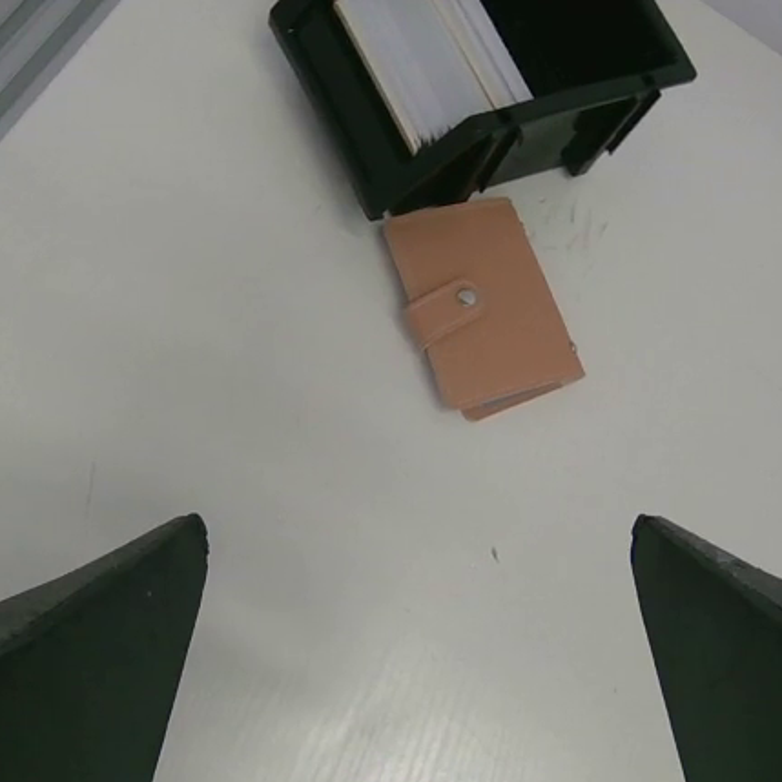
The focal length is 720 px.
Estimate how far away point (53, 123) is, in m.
0.335
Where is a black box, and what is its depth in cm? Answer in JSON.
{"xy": [596, 59], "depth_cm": 39.5}
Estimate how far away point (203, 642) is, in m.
0.296
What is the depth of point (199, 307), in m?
0.332
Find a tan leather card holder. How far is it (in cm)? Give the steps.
Pixel: (483, 318)
Edge pixels: (438, 209), (519, 404)
Apparent size = sqrt((519 - 438)^2 + (404 - 209)^2) = 211 px
Physical size ≈ 10.6 cm
Depth = focal length * physical size / apparent size = 720 * 10.6 / 211 = 36.2 cm
